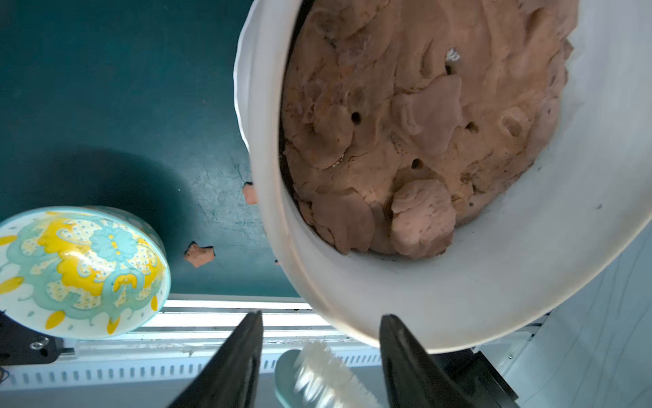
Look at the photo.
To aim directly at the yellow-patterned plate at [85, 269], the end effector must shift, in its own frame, down.
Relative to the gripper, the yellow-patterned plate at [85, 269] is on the left.
